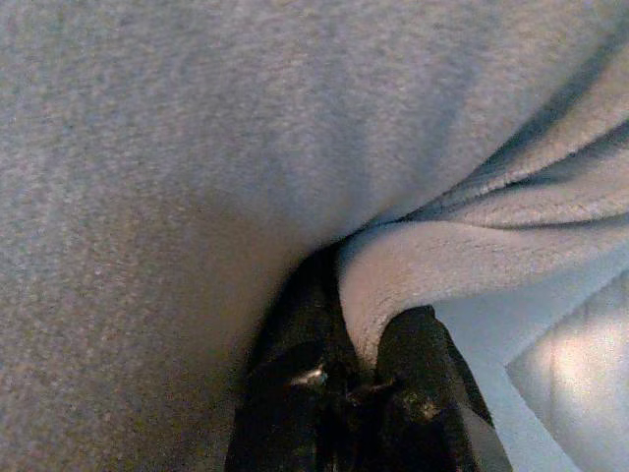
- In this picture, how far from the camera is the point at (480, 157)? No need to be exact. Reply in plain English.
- It's roughly 6 cm from the lens.
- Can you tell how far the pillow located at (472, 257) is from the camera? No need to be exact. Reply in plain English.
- About 7 cm.
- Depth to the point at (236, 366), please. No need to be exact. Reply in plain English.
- 7 cm, roughly.
